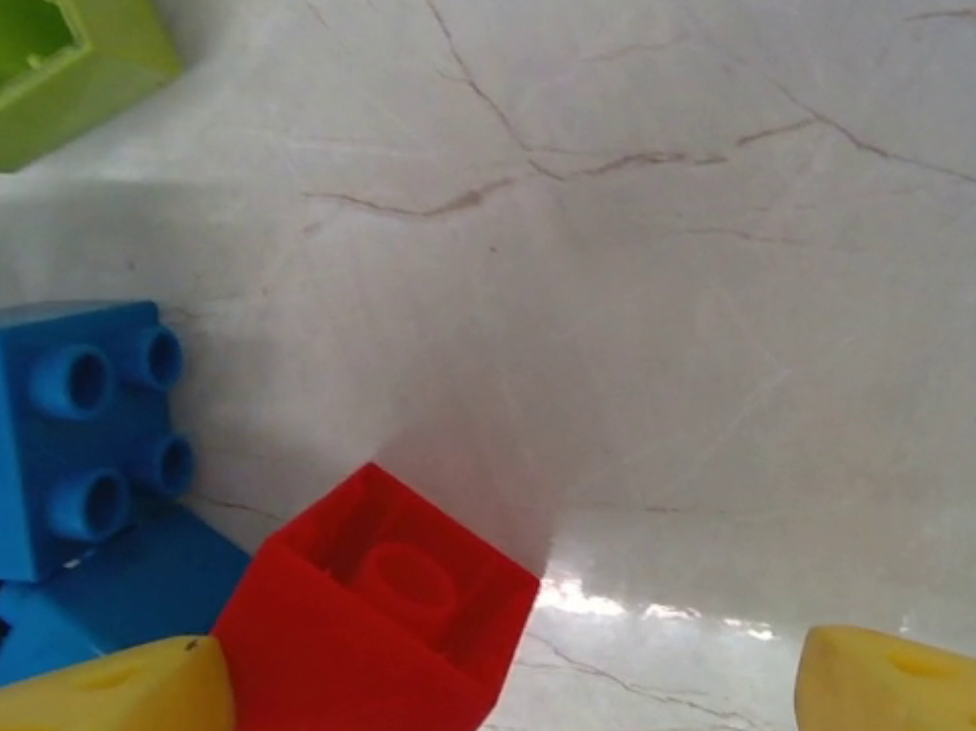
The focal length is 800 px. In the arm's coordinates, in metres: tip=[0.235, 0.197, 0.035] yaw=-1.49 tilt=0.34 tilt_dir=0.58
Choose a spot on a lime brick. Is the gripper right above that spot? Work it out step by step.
Lime brick: at (3, 17)
Where the gripper would land: (517, 647)
Gap right in the picture ≈ -0.062 m
Gap up in the picture ≈ 0.077 m
Picture right, in the arm's axes = (cos(yaw), sin(yaw)) = (cos(-1.49), sin(-1.49)) = (0.081, -0.997)
Picture up, in the arm's axes = (-sin(yaw), cos(yaw)) = (0.997, 0.081)
Move = gap right × picture right + gap up × picture up = -0.062 × (0.081, -0.997) + 0.077 × (0.997, 0.081) = (0.072, 0.068) m
New position = tip + move = (0.235, 0.197) + (0.072, 0.068) = (0.307, 0.265) m
Distance to move = √(0.072² + 0.068²) = 0.099 m
Lined up (within 0.02 m)? 0.099 ≥ 0.02, so no
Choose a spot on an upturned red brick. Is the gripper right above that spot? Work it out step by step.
Upturned red brick: at (366, 683)
Where the gripper would land: (517, 647)
Gap right in the picture ≈ -0.017 m
Gap up in the picture ≈ -0.001 m
Picture right, in the arm's axes = (cos(yaw), sin(yaw)) = (cos(-1.49), sin(-1.49)) = (0.081, -0.997)
Picture up, in the arm's axes = (-sin(yaw), cos(yaw)) = (0.997, 0.081)
Move = gap right × picture right + gap up × picture up = -0.017 × (0.081, -0.997) + (-0.001) × (0.997, 0.081) = (-0.002, 0.017) m
New position = tip + move = (0.235, 0.197) + (-0.002, 0.017) = (0.233, 0.214) m
Distance to move = √((-0.002)² + 0.017²) = 0.017 m
Lined up (within 0.02 m)? 0.017 < 0.02, so yes
